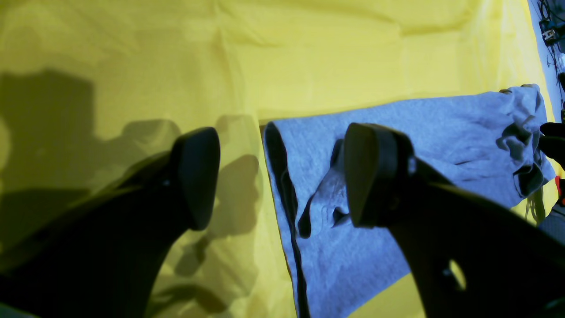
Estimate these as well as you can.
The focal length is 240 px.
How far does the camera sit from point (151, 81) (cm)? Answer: It's about 16.5 cm away.
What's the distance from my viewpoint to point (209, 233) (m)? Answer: It's 0.172 m away.
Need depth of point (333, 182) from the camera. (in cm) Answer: Estimated at 19.8 cm.
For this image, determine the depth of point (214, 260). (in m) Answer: It's about 0.172 m away.
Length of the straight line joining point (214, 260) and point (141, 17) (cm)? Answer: Approximately 17.9 cm.
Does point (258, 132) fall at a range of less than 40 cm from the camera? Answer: yes
